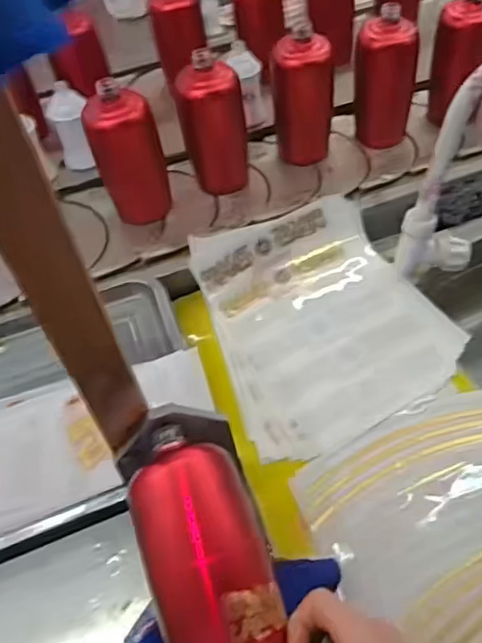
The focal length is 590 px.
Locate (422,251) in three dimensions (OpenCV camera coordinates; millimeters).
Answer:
(211, -83, 669)

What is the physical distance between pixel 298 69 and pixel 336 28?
0.29 meters

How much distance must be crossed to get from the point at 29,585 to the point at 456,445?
39.8cm

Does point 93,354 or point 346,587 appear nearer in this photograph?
point 93,354

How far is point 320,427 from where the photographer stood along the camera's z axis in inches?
23.15

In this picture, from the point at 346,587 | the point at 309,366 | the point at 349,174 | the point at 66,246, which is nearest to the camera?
the point at 66,246

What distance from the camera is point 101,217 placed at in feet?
2.67

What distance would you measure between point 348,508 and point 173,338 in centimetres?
25.8

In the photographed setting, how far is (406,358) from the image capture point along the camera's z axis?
0.62m

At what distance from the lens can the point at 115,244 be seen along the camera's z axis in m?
0.78

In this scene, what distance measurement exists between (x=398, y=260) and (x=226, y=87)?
0.31 m

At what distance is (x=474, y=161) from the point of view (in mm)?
799

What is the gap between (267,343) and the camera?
676 mm

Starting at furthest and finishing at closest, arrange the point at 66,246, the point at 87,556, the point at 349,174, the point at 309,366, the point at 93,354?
the point at 349,174 → the point at 309,366 → the point at 87,556 → the point at 93,354 → the point at 66,246

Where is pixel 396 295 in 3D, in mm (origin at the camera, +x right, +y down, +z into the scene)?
(181, -32, 677)

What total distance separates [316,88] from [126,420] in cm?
51.9

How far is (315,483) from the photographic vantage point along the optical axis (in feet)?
1.81

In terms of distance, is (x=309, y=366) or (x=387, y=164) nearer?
(x=309, y=366)

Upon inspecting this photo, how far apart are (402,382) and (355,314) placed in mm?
107

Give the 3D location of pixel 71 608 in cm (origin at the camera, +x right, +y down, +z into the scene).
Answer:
(-14.0, 23.7, 52.1)

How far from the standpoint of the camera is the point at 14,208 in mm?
330

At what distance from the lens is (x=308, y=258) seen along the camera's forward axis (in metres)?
0.74

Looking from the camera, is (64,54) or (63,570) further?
(64,54)
